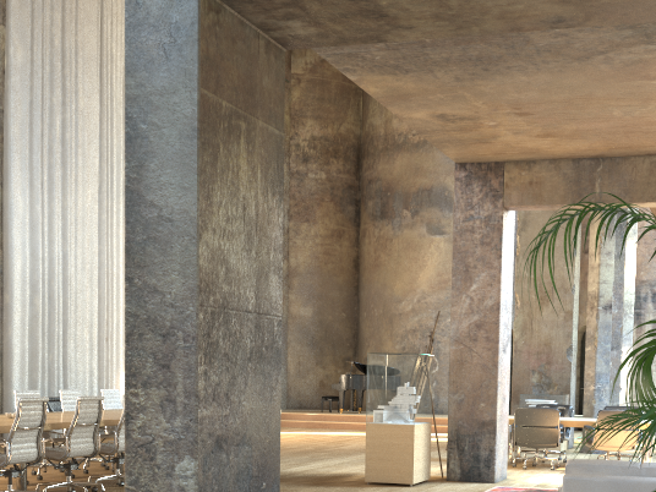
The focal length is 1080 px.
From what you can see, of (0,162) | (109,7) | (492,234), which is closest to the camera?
(492,234)

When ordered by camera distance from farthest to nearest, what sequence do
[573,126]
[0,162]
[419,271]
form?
1. [419,271]
2. [0,162]
3. [573,126]

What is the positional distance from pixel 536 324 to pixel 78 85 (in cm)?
914

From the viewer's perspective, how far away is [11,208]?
18032 mm

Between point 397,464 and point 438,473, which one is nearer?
point 397,464

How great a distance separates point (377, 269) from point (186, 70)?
22.5 metres

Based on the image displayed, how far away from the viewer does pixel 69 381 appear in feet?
62.5

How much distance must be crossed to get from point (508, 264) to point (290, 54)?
17165mm

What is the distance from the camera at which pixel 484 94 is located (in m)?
10.2

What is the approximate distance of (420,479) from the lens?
12.4m

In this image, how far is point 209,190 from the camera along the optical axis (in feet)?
19.6

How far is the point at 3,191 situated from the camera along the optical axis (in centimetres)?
1813

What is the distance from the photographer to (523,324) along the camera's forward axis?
19.8 metres

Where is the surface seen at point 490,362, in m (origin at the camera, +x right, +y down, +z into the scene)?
(1.96, 1.39, 12.94)

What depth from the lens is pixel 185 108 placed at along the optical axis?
594cm

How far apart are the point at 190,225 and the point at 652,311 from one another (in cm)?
2115

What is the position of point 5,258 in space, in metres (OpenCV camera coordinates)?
(-5.17, 0.25, 17.94)

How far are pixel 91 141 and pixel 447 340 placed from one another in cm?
1063

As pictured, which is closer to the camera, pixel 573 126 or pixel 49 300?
pixel 573 126

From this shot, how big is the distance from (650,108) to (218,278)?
234 inches

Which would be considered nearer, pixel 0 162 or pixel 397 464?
pixel 397 464

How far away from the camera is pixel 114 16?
836 inches

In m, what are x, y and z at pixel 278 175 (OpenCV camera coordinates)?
(-0.30, -0.41, 6.85)
